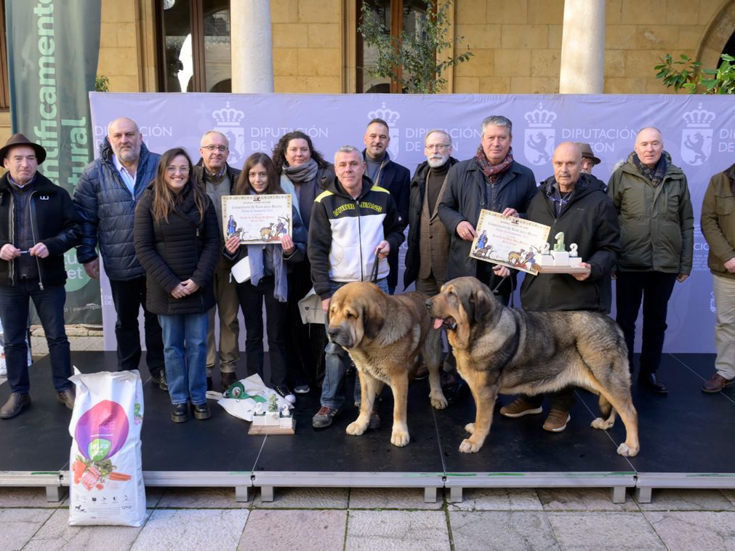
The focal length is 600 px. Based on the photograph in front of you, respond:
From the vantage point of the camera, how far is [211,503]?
4.03 m

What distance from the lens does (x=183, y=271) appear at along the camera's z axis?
4633 mm

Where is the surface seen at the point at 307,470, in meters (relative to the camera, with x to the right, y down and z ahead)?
(-0.40, 1.31, 4.02)

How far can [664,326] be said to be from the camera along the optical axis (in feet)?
17.8

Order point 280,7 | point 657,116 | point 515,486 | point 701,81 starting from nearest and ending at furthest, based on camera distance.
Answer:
point 515,486, point 657,116, point 701,81, point 280,7

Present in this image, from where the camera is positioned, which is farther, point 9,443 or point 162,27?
point 162,27

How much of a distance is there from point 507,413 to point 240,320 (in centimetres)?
335

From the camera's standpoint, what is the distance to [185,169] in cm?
462

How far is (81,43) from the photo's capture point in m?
6.95

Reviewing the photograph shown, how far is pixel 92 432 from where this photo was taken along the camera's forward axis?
12.2ft

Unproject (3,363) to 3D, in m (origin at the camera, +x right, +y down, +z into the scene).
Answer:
(-3.64, 0.88, 6.07)

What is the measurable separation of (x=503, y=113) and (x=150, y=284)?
4.20m

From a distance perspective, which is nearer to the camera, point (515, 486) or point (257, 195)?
point (515, 486)

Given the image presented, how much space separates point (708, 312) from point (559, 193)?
3.53 m

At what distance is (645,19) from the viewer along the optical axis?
11.4 metres

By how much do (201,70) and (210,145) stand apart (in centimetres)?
839

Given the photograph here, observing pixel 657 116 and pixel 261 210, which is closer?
pixel 261 210

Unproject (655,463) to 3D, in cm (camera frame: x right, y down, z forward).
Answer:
(199, 130, 407)

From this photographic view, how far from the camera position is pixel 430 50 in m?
9.86

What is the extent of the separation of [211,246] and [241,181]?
66cm

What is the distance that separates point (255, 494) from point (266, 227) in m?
2.10

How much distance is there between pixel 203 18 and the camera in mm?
12421

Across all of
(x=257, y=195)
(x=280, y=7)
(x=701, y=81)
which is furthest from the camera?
(x=280, y=7)
